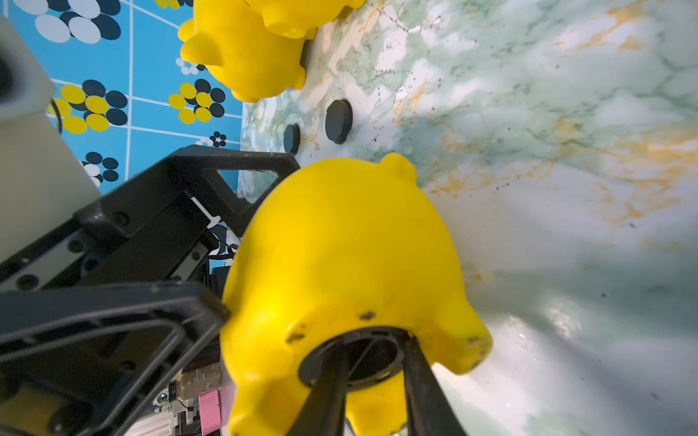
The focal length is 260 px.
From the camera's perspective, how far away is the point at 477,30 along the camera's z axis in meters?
0.123

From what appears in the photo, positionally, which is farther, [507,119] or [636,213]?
[507,119]

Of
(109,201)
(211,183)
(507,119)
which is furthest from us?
(211,183)

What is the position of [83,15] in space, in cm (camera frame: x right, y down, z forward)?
(-44.8, -32.0, 46.1)

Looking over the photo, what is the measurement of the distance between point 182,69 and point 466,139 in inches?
24.46

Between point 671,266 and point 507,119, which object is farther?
point 507,119

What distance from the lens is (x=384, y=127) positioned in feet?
0.583

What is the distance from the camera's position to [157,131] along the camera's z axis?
551 millimetres

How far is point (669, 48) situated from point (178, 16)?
2.271 feet

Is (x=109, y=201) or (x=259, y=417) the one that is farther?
(x=109, y=201)

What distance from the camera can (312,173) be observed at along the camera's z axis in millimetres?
96

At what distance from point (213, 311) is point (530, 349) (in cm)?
12.3

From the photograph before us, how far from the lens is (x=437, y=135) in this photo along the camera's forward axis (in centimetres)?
14.2

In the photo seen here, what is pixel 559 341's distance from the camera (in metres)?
0.096

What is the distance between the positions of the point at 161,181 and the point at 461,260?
17.8 cm

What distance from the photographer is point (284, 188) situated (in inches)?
3.88

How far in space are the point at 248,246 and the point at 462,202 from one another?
0.103 meters

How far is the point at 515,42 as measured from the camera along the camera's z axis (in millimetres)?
109

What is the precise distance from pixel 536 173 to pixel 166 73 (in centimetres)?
66.3

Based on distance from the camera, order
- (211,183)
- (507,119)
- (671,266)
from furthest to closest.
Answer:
(211,183), (507,119), (671,266)

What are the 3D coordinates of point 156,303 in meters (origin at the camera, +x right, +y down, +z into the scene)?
(-0.056, 0.023, 0.080)

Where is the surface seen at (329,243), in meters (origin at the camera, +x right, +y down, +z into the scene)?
(-0.005, 0.007, 0.078)

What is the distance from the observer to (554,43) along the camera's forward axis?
0.316 feet
